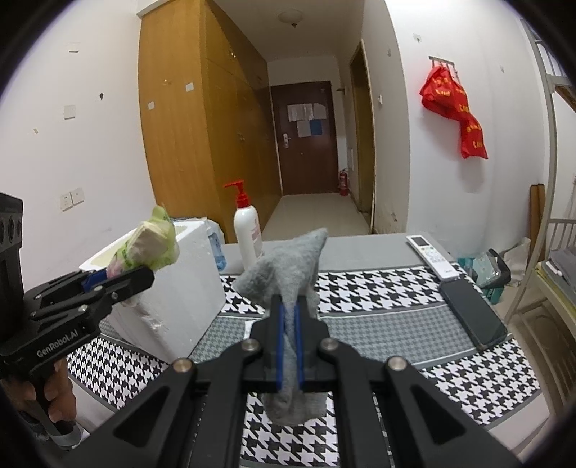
Of point (x=305, y=170) and point (x=212, y=73), the more distant from the viewpoint is point (x=305, y=170).
Relative to the camera, the grey sock near (x=288, y=266) sits at a depth of 12 cm.
Of point (x=147, y=156) and point (x=194, y=101), the camera is closer to point (x=194, y=101).
The estimated depth of point (x=259, y=98) from the camera is 256 cm.
